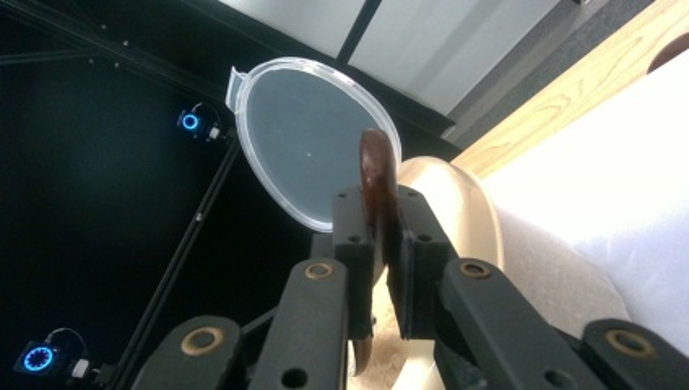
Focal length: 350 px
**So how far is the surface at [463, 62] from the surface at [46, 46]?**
Roughly 177 cm in a straight line.

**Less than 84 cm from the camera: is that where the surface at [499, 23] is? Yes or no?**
No.

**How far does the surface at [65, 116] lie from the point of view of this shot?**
The depth is 124 cm.

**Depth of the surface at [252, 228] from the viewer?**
The camera is 133 cm from the surface at [252, 228].

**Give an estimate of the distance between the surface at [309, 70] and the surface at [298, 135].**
About 6 cm.

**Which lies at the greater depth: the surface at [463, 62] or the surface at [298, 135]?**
The surface at [463, 62] is further away.

